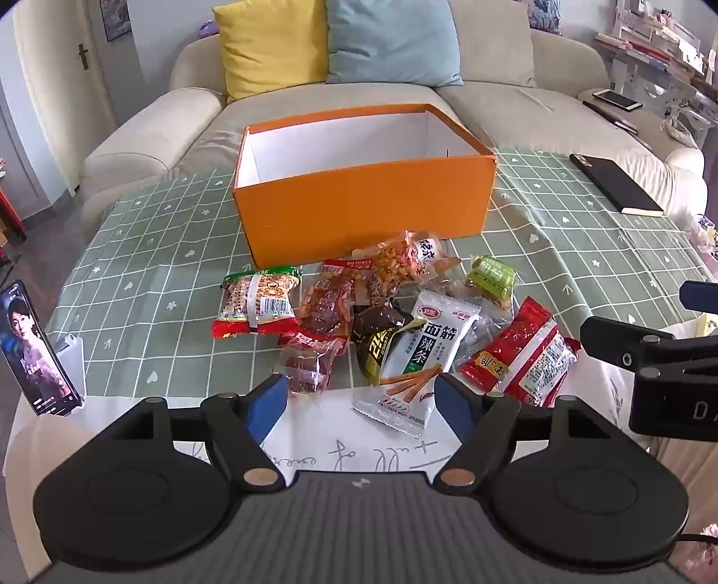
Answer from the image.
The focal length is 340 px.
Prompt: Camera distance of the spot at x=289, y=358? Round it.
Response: About 28 cm

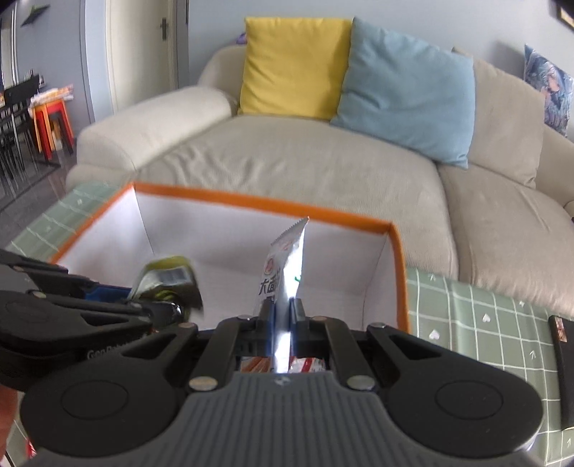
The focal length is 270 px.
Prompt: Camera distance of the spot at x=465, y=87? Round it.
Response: About 58 cm

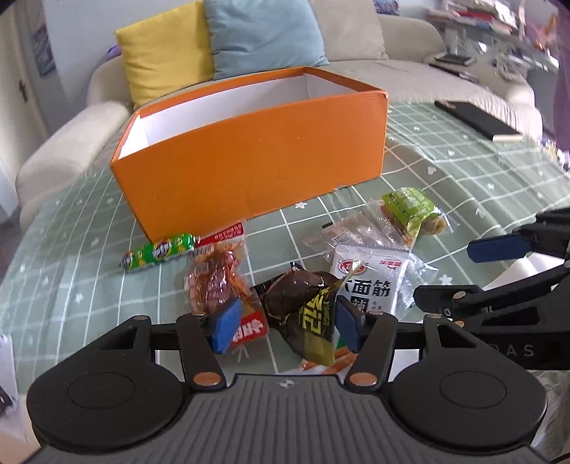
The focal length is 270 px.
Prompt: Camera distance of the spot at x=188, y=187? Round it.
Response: About 24 cm

